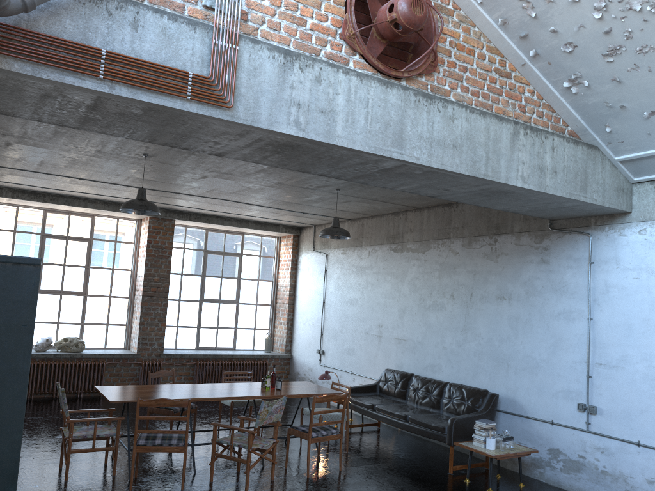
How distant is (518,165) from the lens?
18.8 ft

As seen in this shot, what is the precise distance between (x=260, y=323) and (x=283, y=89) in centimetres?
1028

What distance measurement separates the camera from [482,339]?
8491 mm

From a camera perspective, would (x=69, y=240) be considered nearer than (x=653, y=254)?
No

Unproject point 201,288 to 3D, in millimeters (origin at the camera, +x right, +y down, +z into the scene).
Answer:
(-2964, 1013, 13308)

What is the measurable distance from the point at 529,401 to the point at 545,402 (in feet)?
0.81

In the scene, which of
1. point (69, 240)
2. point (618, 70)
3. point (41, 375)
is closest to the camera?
point (618, 70)

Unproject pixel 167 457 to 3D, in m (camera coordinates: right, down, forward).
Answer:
(-2.08, 2.77, 7.41)

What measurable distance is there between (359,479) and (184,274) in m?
7.49

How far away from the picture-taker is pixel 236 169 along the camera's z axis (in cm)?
785

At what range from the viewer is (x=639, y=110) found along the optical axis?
5.72 meters

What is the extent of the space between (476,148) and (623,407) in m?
3.62

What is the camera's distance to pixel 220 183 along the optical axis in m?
8.96

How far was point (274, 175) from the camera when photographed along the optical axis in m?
8.11

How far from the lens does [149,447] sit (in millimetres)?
6187

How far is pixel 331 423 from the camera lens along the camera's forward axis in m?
7.21

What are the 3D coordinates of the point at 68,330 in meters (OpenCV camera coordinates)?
(-5.39, 1.77, 11.82)

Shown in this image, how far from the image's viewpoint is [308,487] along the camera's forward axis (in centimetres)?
656

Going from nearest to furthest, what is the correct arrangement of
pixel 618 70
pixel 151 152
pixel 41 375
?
pixel 618 70, pixel 151 152, pixel 41 375

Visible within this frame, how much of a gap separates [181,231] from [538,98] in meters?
9.13

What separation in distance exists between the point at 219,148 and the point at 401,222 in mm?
6015

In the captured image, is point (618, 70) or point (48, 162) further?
point (48, 162)

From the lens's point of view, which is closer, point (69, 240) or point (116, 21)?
point (116, 21)
